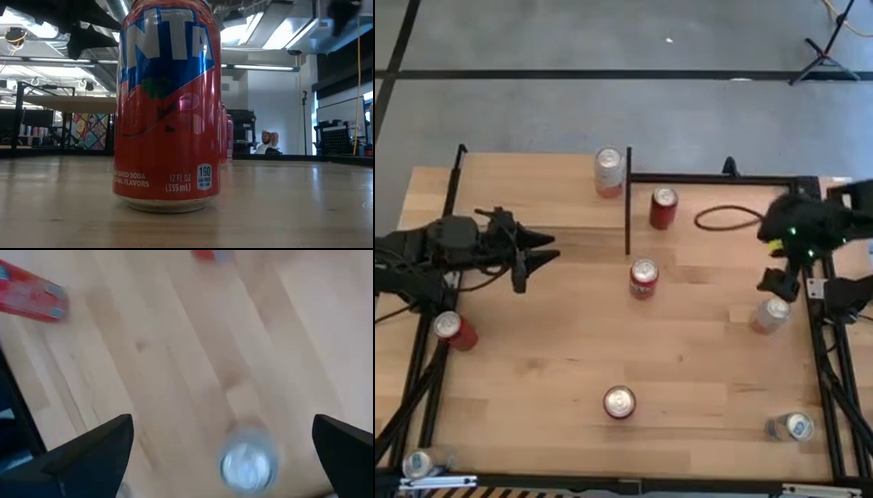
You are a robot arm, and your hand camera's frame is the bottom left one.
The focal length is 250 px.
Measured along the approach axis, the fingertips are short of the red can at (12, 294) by 24.3 centimeters.
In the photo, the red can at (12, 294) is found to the left of the gripper.
